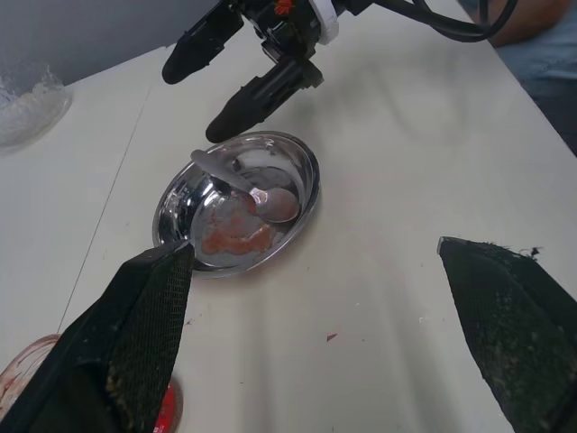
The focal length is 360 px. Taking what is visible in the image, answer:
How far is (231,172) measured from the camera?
298 millimetres

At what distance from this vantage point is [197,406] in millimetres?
214

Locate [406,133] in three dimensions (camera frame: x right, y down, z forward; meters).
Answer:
(0.095, -0.069, 0.282)

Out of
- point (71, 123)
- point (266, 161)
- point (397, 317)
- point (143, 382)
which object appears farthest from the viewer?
point (71, 123)

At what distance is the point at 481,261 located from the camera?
0.263 ft

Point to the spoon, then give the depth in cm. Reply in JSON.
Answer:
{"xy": [248, 185], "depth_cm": 28.9}

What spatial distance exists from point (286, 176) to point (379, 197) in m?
0.075

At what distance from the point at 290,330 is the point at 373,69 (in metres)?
0.260

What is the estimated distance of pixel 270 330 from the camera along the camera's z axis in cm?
22.6

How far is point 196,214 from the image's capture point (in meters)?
0.304

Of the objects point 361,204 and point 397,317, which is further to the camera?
point 361,204

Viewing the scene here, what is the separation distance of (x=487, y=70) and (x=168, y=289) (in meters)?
0.317

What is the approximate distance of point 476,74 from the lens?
0.960ft

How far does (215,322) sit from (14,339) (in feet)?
0.647

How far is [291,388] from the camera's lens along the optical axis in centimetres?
20.1

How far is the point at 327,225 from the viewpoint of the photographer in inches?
10.10

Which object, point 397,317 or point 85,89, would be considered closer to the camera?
point 397,317

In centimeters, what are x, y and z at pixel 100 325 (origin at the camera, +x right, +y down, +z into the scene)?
(-3.2, 1.8, 6.1)
